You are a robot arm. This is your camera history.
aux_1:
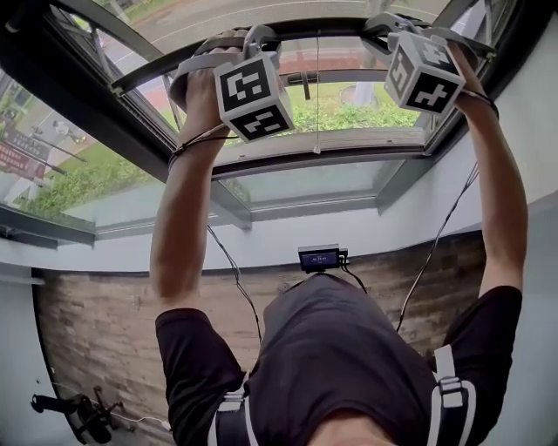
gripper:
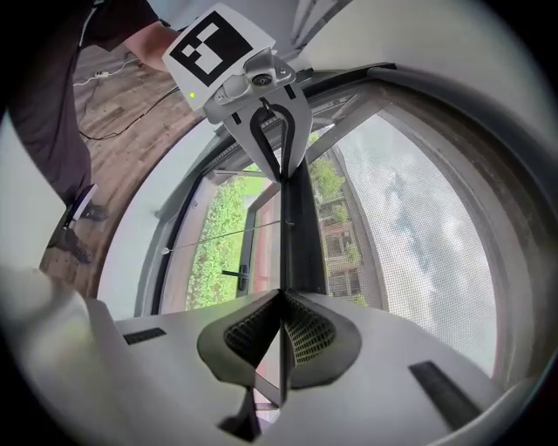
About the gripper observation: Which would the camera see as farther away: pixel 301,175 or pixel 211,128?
pixel 211,128
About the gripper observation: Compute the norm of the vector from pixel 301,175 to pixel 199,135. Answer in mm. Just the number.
2188
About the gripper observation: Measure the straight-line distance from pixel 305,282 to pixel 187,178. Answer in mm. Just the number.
781
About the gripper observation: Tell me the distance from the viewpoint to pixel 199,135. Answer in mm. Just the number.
1499
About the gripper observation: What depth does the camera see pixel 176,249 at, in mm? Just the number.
401
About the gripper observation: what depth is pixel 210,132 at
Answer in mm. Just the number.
1675
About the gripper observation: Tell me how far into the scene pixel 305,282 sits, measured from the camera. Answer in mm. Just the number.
109
